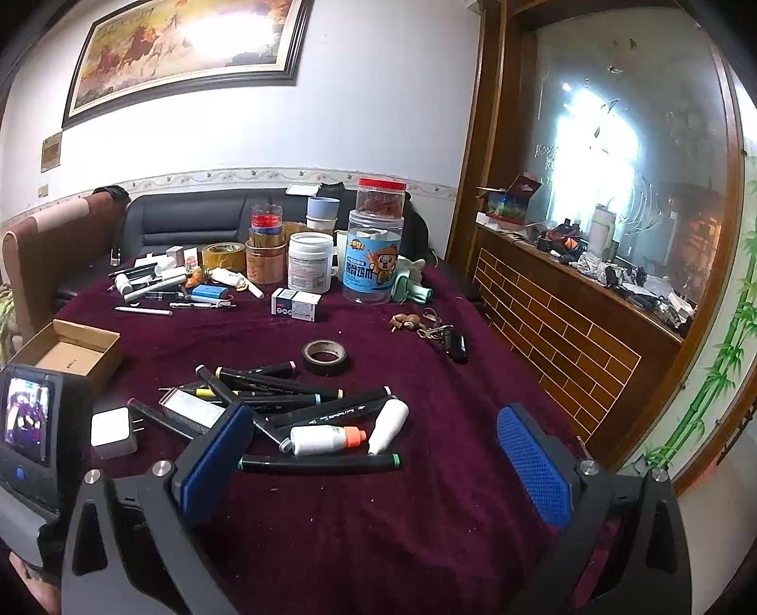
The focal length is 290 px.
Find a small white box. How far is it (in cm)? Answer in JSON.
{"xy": [293, 304], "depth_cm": 45.1}
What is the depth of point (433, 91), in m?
1.405
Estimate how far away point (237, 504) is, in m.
0.185
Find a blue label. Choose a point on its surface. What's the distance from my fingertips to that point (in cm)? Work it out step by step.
Where the fingertips would meet: pixel (378, 399), depth ≈ 12.9 cm
Blue label: pixel (369, 259), depth ≈ 50.1 cm
Forward = object depth - fingertip depth = 50.1 - 12.9 = 37.2 cm
Right of the fingertips ≈ -1.3 cm
Down from the fingertips ≈ -14.0 cm
Distance = √(forward² + right² + down²) = √(37.2² + (-1.3)² + (-14.0)²) = 39.8 cm
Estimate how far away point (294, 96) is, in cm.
130.5
